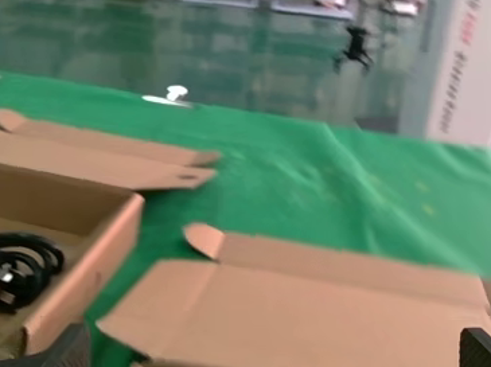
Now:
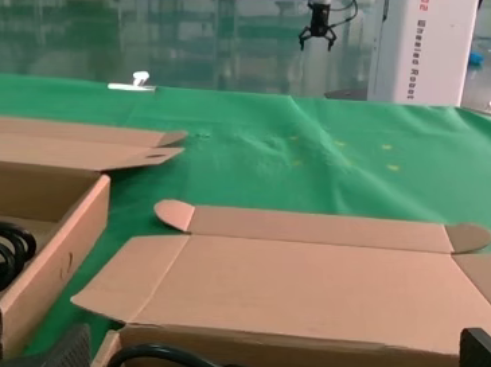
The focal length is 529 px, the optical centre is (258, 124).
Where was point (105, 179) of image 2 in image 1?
[138, 198]
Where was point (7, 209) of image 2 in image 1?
[38, 218]
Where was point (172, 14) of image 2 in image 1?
[208, 25]
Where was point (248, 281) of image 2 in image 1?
[275, 320]
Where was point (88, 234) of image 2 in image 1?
[116, 254]
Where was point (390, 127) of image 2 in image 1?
[427, 165]
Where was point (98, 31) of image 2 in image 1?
[134, 36]
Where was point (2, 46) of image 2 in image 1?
[40, 43]
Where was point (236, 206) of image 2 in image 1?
[265, 236]
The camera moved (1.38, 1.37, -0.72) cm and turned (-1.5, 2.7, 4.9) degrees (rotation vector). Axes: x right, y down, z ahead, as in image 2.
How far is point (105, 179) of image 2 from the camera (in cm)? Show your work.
Same point in image 1: (138, 198)
Lens distortion: small
With the camera's turn undone = (138, 198) rotated by (1.5, -2.7, -4.9) degrees = (118, 196)
Disparity in y = 196 - 179 = 17 px
Pixels from centre = 196 - 124 = 72 px
Depth = (focal length * move down - pixels from centre * move ahead) / disparity = (529 * 1.37 - 72 * (-0.72)) / 17 = (724.73 - (-51.84)) / 17 = 776.57 / 17 = 45.7 cm
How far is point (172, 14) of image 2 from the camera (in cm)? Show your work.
Same point in image 1: (208, 25)
Lens distortion: small
With the camera's turn undone = (208, 25) rotated by (1.5, -2.7, -4.9) degrees = (173, 16)
Disparity in y = 16 - 14 = 2 px, too small to triangulate
Depth: about 435.0 cm
